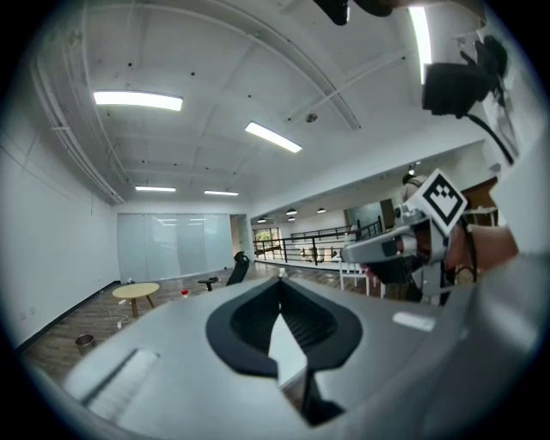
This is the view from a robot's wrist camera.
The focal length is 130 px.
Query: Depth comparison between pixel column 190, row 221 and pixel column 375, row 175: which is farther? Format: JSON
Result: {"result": "pixel column 190, row 221"}
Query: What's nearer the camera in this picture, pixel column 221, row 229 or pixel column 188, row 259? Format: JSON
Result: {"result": "pixel column 188, row 259"}
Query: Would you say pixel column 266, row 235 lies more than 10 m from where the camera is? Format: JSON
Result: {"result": false}
